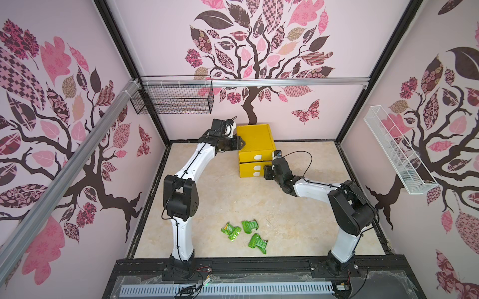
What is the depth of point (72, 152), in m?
0.59
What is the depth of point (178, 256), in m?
0.63
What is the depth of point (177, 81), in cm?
91.9
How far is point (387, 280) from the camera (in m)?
0.73
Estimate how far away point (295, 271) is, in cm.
75.0
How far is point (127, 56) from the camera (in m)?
0.82
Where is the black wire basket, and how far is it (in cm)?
(155, 95), 106.7 cm
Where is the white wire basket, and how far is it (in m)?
(416, 177), 0.664 m
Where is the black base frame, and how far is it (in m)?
(385, 277), 0.733 m
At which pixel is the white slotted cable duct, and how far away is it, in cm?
(179, 290), 73.1 cm
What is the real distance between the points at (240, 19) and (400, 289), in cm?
128.6
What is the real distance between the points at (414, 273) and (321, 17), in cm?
112.9
